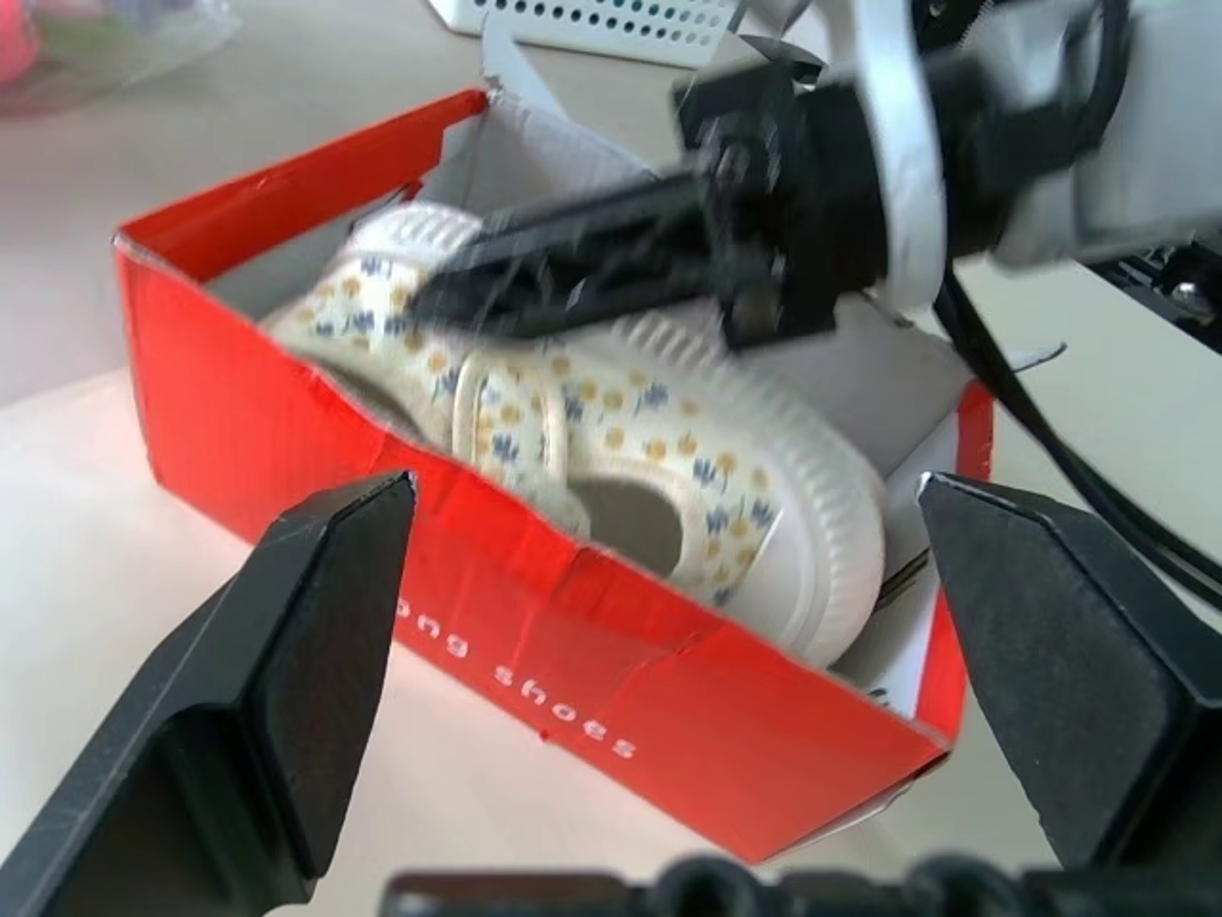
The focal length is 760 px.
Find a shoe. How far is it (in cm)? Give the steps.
Location: (732, 495)
Endpoints: (330, 266), (881, 572)
Apparent size = √((881 − 330)² + (572 − 266)²) = 630 px
Real size ≈ 15.6 cm
Distance = focal length × real size ÷ apparent size = 760 × 15.6 ÷ 630 = 18.8 cm
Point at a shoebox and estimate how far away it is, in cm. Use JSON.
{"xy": [760, 749], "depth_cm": 15.6}
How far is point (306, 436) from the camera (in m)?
0.155
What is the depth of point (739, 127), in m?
0.145
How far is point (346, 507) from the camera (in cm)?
8.2
